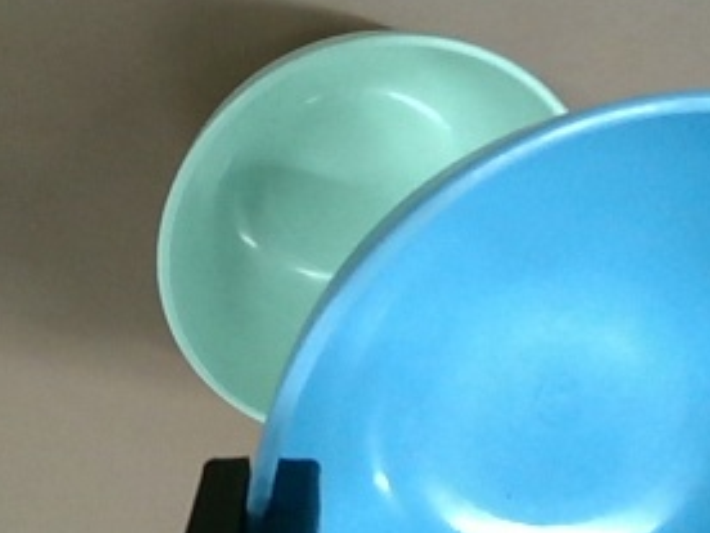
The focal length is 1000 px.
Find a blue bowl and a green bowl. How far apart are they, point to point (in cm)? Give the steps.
Blue bowl: pixel (703, 374), depth ~ 18.7 cm
Green bowl: pixel (335, 130), depth ~ 33.3 cm
Gap in the image plane ~ 8.3 cm
Depth gap = 33.3 - 18.7 = 14.6 cm
Total distance = sqrt(gap in the image plane**2 + depth gap**2) = sqrt(8.3**2 + 14.6**2) = 16.8 cm
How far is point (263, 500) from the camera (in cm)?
14.2
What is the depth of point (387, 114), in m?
0.333
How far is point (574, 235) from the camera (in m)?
0.180
